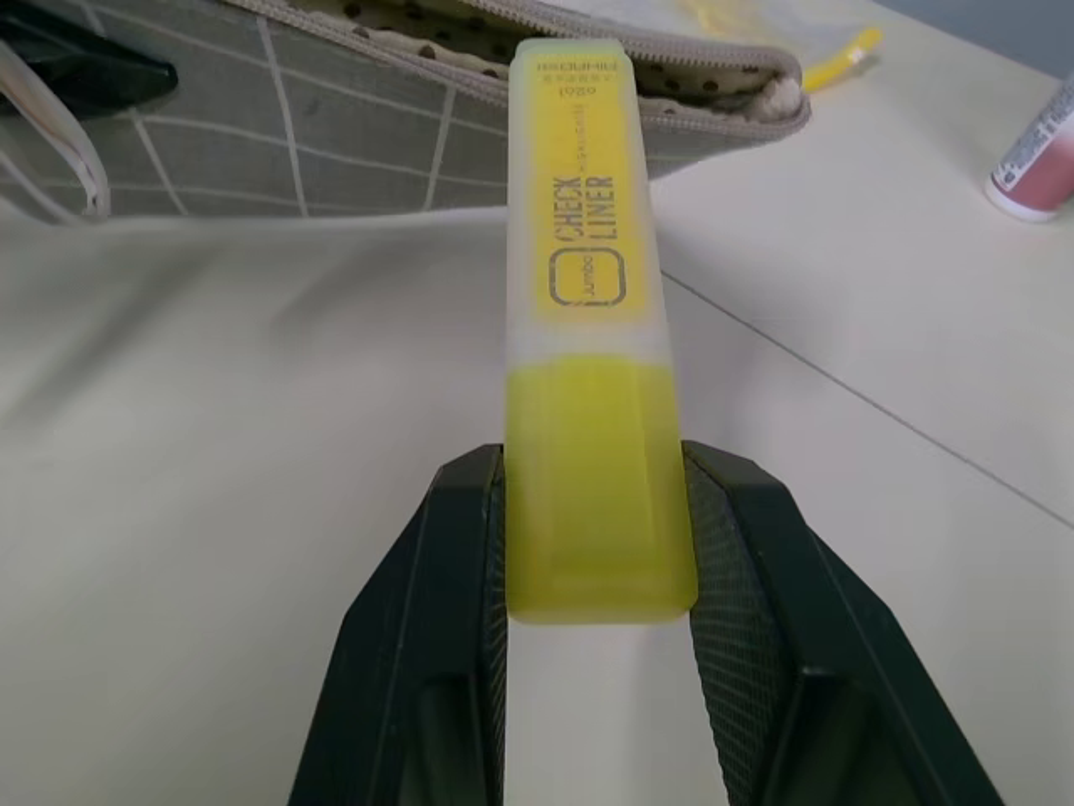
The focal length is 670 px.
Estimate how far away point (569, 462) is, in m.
0.09
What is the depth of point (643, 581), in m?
0.08
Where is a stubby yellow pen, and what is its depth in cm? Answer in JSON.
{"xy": [598, 516], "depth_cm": 8.8}
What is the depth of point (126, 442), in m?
0.19
